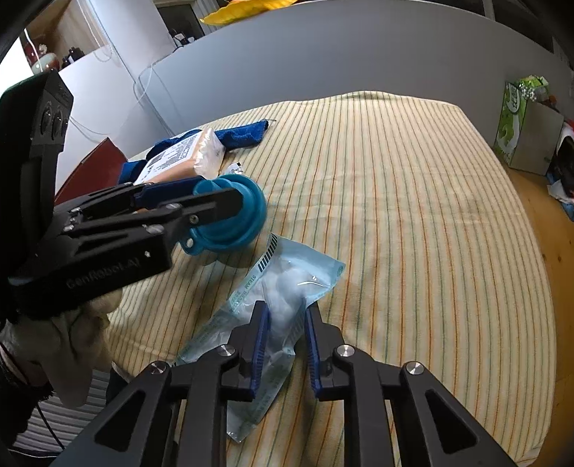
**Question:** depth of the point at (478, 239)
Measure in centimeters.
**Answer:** 12.4 centimeters

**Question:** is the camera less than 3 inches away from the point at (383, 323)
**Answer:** No

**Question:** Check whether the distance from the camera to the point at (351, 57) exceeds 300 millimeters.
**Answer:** Yes

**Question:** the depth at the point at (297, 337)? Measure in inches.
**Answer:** 4.6 inches

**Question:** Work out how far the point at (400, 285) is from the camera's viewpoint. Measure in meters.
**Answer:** 0.126 meters

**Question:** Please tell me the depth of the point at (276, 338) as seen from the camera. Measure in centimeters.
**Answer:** 11.4 centimeters

